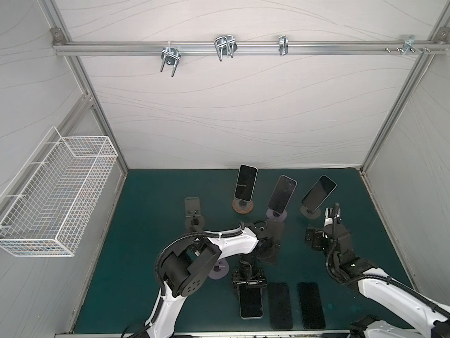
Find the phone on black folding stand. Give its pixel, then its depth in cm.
(313, 311), 82.2 cm
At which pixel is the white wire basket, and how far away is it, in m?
(47, 213), 0.691 m
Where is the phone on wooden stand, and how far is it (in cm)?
(249, 173), 100.8 cm
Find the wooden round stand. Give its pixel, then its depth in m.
(243, 207), 1.100 m
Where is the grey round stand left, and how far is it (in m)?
(194, 222), 1.058 m
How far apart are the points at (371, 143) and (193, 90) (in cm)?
83.7
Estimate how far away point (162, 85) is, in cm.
94.2
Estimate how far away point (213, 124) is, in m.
1.085
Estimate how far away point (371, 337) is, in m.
0.627
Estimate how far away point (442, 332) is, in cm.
42.1
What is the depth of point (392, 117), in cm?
103.6
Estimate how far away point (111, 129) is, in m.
1.094
